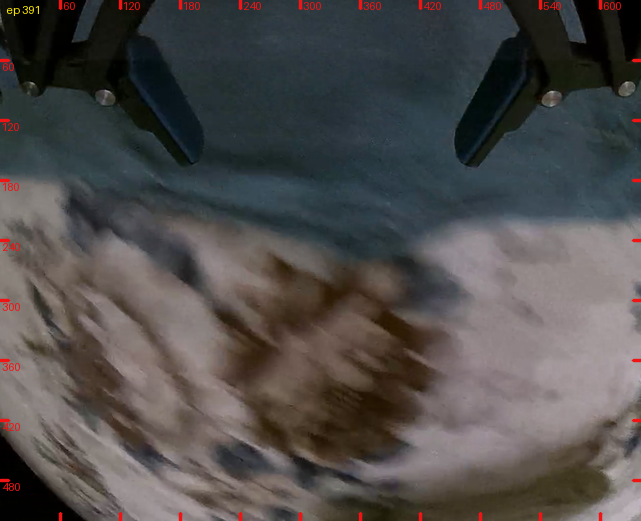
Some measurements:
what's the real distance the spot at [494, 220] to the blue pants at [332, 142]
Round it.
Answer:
10 centimetres
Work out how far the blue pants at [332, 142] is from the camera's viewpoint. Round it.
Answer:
16 centimetres
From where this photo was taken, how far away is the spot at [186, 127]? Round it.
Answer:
9 centimetres
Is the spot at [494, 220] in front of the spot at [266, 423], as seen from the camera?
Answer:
Yes
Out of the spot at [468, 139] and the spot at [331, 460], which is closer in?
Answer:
The spot at [468, 139]
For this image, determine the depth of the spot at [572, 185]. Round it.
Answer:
14 centimetres
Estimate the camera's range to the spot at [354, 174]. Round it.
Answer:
16 centimetres
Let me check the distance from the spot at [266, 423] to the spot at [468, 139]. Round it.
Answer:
19 centimetres
